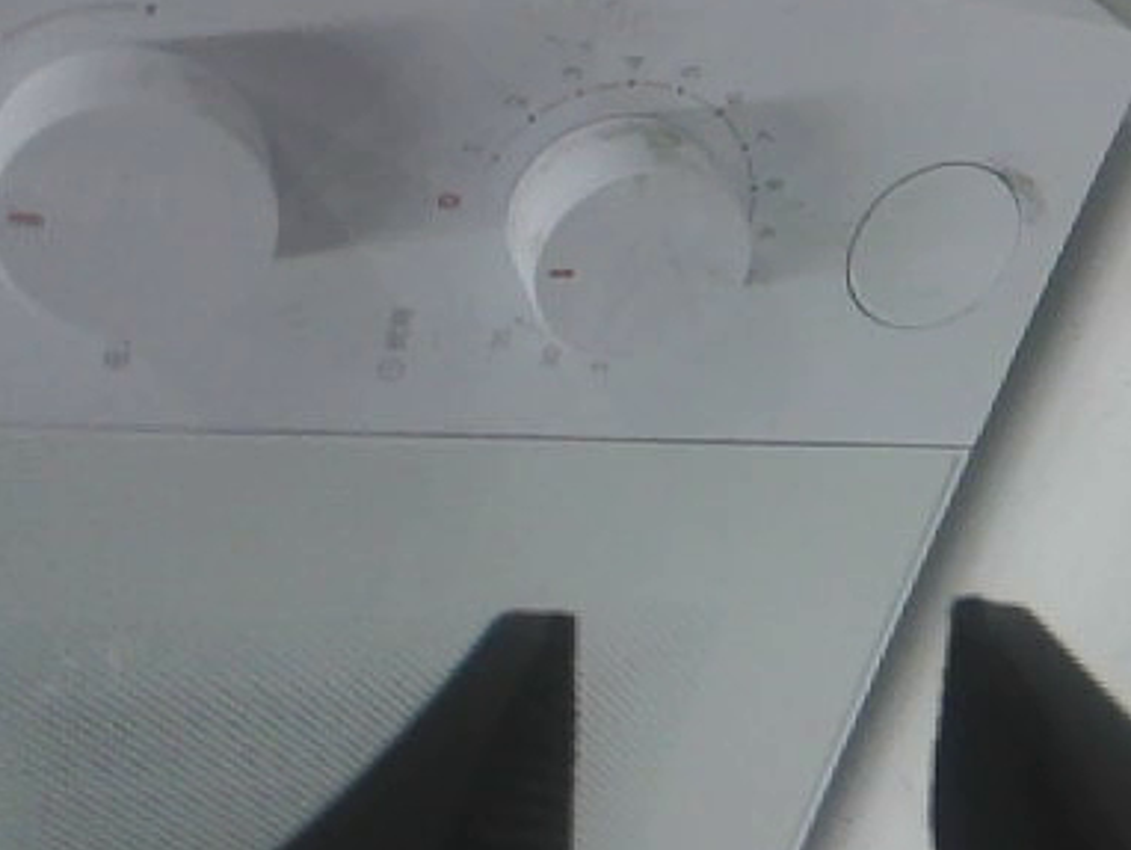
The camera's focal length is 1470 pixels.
(1) The white knob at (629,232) stays where it is. Does the round button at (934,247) need to be moved left or right to reach it? Answer in JSON.
Solution: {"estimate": "left"}
(2) From what you can see, is the round button narrow enough to fit between fingers opened to 0.02 m? Answer in JSON.
Solution: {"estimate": false}
(3) Is the white knob narrow enough to fit between the fingers when they open to 0.02 m? Answer in JSON.
Solution: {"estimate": false}
